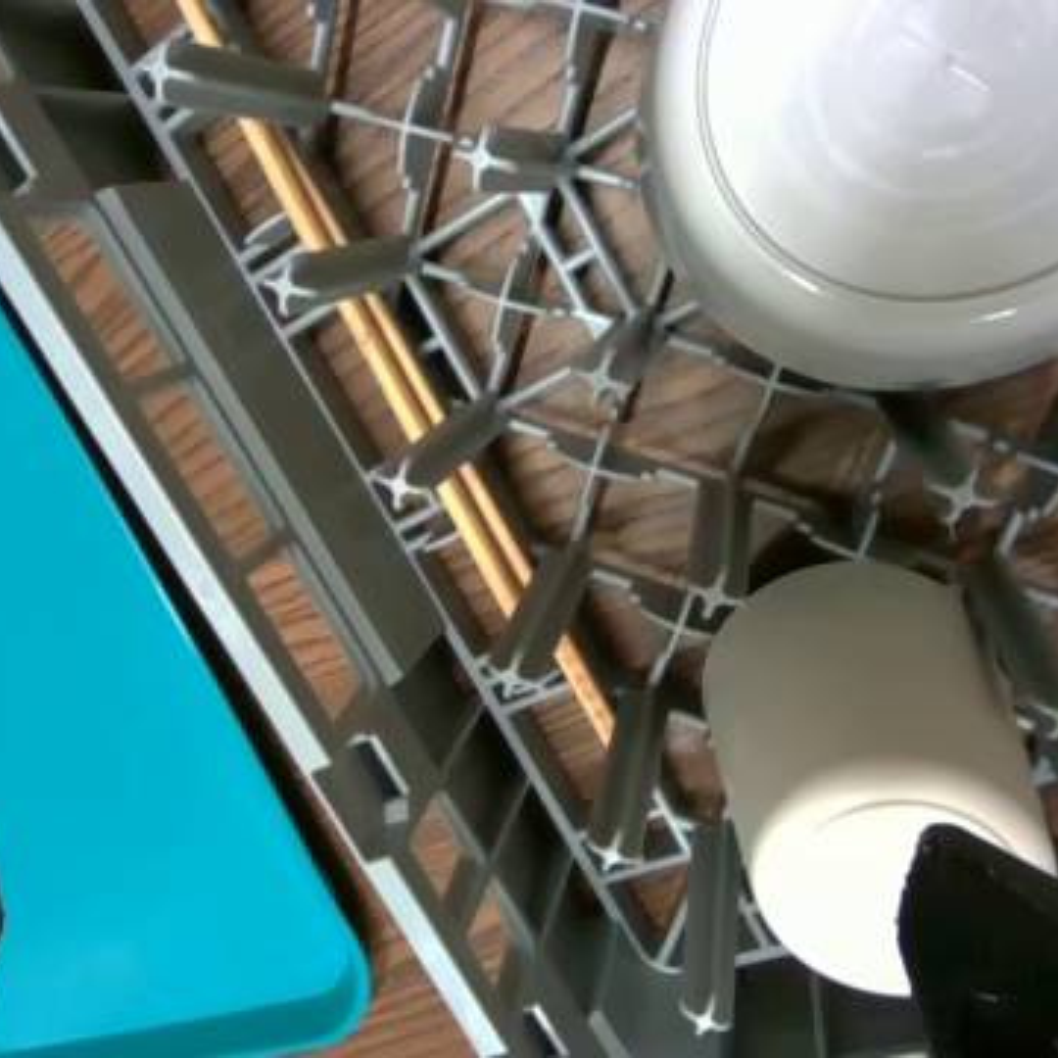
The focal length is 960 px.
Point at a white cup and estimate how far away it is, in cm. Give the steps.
Location: (868, 736)
Endpoints: (732, 817), (1020, 734)
Size in the image = √((1020 − 732)² + (817 − 734)²) = 300 px
True size ≈ 6.1 cm
Depth = focal length × true size / size in the image = 960 × 6.1 / 300 = 19.5 cm
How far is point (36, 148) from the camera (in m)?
0.24
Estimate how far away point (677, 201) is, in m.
0.18
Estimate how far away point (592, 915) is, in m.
0.33
